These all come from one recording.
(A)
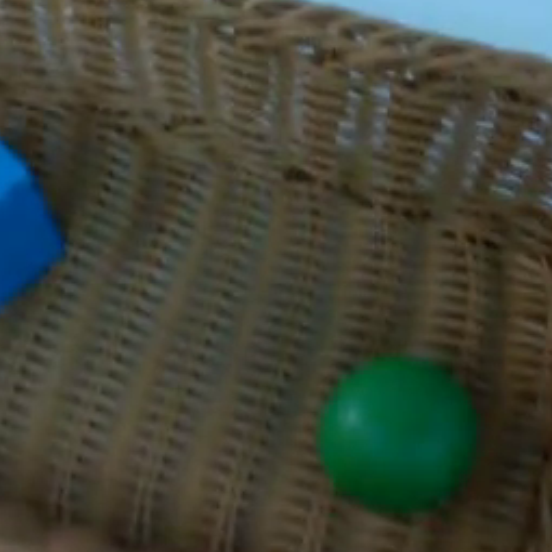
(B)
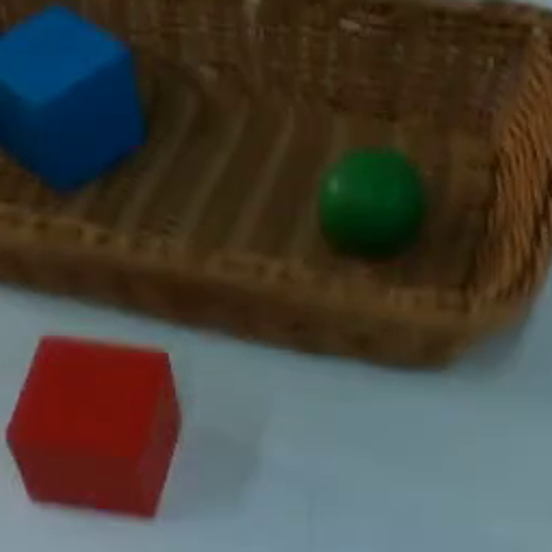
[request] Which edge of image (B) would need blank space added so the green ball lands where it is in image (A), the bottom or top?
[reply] top
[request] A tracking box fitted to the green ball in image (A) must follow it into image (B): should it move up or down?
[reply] up
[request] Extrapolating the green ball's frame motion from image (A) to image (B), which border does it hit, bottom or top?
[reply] top
